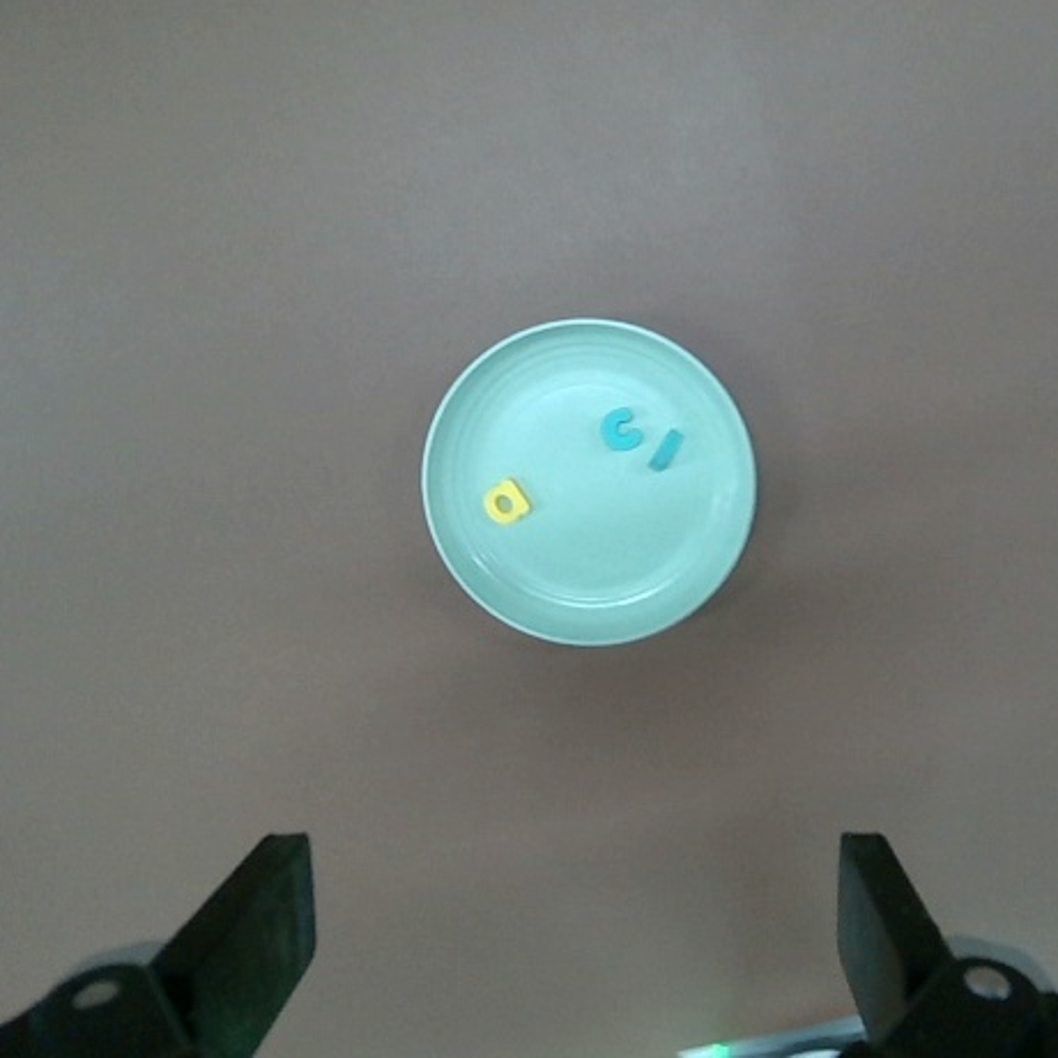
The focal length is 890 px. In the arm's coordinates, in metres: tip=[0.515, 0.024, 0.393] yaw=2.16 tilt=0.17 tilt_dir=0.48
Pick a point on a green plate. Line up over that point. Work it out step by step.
Green plate: pixel (589, 461)
Going straight down, the gripper lands at: (629, 454)
Gap right in the picture ≈ -0.024 m
Gap up in the picture ≈ -0.003 m
Picture right, in the arm's axes = (cos(yaw), sin(yaw)) = (cos(2.16), sin(2.16)) = (-0.556, 0.831)
Picture up, in the arm's axes = (-sin(yaw), cos(yaw)) = (-0.831, -0.556)
Move = gap right × picture right + gap up × picture up = -0.024 × (-0.556, 0.831) + (-0.003) × (-0.831, -0.556) = (0.016, -0.018) m
New position = tip + move = (0.515, 0.024) + (0.016, -0.018) = (0.531, 0.006) m
Distance to move = √(0.016² + (-0.018)²) = 0.024 m
Already lined up (within 0.02 m)? 0.024 ≥ 0.02, so no
